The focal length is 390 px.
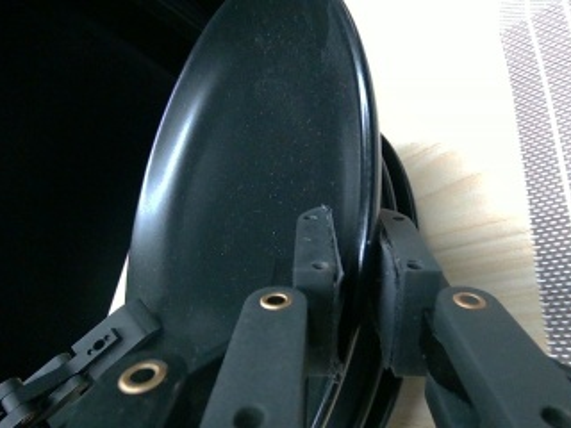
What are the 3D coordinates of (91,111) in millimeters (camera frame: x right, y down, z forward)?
(-639, -341, 1333)

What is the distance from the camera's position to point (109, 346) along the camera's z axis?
20.6 centimetres

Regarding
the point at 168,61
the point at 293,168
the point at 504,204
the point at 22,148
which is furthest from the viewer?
the point at 168,61

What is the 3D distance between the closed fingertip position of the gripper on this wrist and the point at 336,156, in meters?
0.043

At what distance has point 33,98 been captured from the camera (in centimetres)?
122.7

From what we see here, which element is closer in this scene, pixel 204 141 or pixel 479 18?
pixel 479 18

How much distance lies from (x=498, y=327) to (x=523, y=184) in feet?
0.311

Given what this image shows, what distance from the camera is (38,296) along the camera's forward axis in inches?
45.34

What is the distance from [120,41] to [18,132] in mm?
490

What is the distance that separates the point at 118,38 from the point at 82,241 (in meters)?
0.737

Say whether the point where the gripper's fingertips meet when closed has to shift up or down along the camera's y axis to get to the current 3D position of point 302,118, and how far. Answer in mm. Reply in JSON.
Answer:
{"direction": "up", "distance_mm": 51}

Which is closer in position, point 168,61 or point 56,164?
point 56,164

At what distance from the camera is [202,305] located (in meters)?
0.210

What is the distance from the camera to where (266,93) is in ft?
0.645

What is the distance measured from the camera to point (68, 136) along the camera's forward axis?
127.4cm

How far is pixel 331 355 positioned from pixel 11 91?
1.432 m

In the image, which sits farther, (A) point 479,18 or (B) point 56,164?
(B) point 56,164

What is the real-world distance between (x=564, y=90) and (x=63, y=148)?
138.4 centimetres

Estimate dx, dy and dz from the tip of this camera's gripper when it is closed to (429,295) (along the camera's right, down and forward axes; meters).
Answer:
(0.009, 0.007, -0.040)

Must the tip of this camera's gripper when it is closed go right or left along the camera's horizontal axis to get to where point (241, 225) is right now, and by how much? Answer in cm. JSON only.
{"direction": "left", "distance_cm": 4.0}

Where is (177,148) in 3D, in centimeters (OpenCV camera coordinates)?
(-6.8, -4.2, 25.3)

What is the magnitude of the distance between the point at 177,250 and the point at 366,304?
173 millimetres

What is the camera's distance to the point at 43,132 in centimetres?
123.0

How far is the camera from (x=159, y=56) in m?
1.517

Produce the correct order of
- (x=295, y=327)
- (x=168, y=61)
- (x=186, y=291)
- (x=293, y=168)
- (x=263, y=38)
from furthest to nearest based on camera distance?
(x=168, y=61) > (x=186, y=291) > (x=263, y=38) > (x=293, y=168) > (x=295, y=327)

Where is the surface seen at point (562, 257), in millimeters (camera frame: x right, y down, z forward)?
(88, 14, 115)

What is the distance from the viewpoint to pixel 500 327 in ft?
0.197
